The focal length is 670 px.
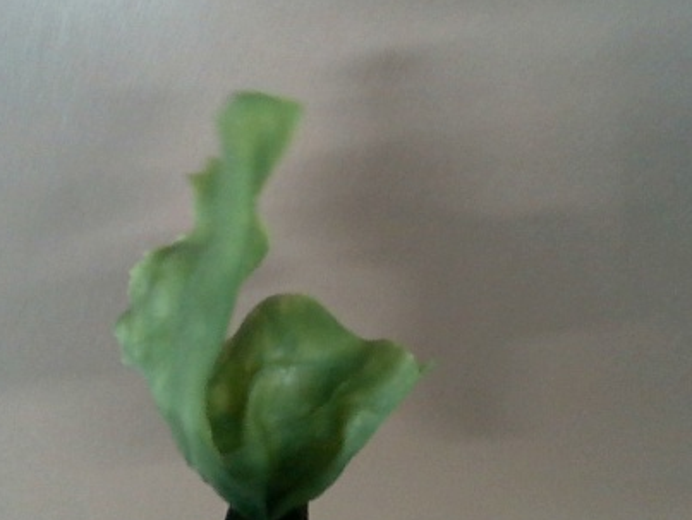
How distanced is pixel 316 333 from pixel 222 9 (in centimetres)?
11.3

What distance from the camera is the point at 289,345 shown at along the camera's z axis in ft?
0.43

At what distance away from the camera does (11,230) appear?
226 millimetres

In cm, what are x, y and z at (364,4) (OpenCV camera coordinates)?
(0.5, -7.5, 19.7)

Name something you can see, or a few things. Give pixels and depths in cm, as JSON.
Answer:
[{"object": "lettuce", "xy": [249, 371], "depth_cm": 12.9}]

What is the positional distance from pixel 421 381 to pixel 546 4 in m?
0.14

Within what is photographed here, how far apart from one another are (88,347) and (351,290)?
10.2 cm

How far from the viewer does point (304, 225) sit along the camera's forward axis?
226 millimetres

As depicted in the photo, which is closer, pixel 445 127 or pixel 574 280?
pixel 445 127

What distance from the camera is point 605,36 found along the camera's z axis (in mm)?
201

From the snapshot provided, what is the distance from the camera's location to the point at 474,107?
0.688ft

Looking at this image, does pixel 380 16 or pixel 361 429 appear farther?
pixel 380 16

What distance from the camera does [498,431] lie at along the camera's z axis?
10.27 inches

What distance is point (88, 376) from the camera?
25.1 cm

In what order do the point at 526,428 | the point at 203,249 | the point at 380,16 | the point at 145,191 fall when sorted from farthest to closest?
the point at 526,428 > the point at 145,191 > the point at 380,16 > the point at 203,249

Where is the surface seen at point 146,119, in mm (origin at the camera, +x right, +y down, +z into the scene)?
(-64, -45, 211)

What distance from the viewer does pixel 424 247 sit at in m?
0.23

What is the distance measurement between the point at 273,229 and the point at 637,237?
12.3cm
